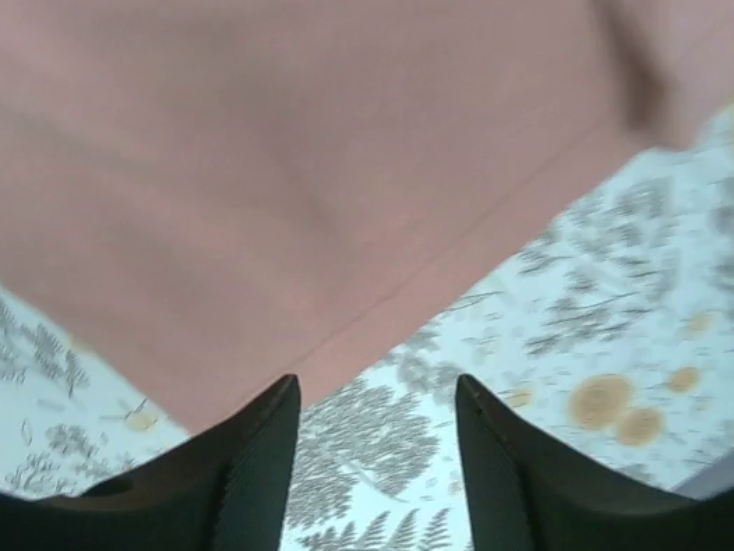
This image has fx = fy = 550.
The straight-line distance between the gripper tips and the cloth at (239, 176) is 4.5 in.
